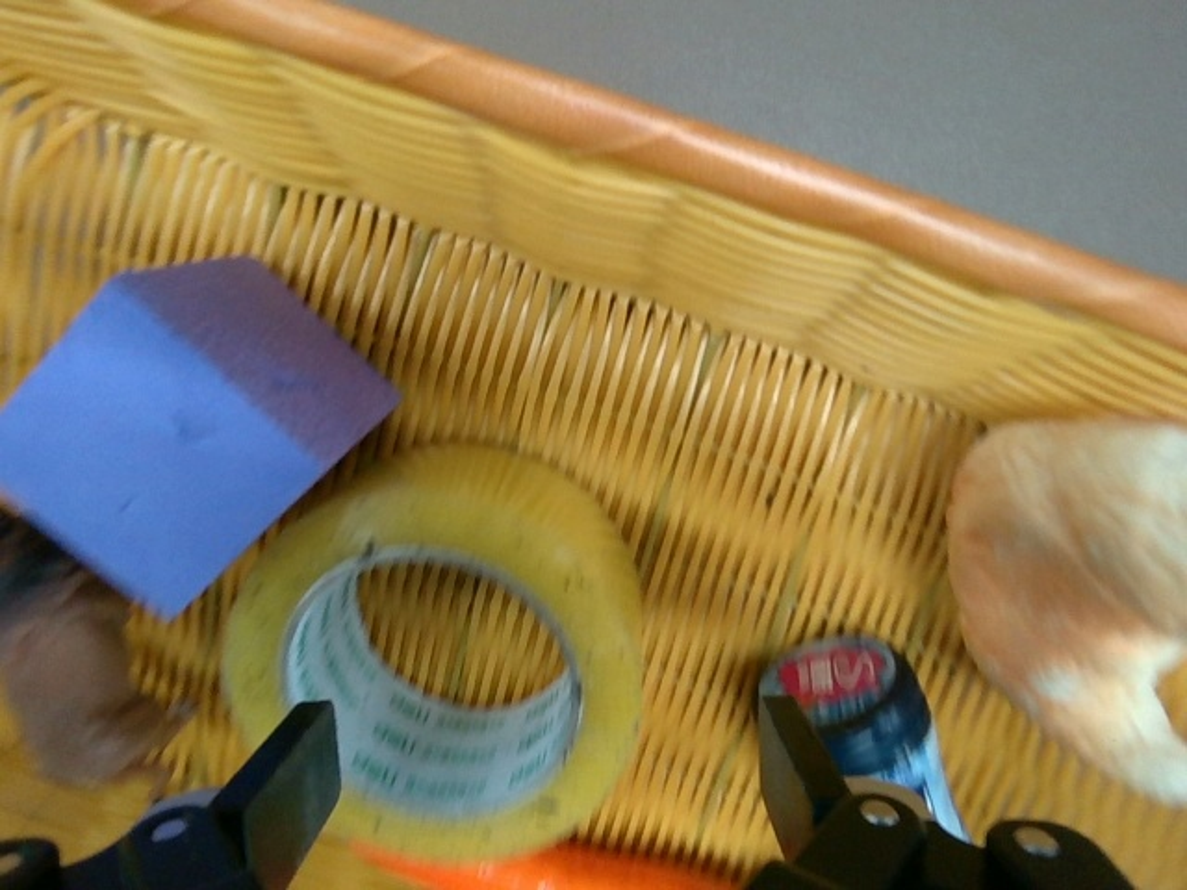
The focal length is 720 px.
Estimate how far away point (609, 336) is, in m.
0.208
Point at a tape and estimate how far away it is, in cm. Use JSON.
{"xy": [447, 783], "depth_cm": 21.3}
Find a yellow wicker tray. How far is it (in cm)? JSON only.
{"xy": [761, 343], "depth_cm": 20.3}
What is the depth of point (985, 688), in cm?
22.0
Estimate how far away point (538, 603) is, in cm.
18.1
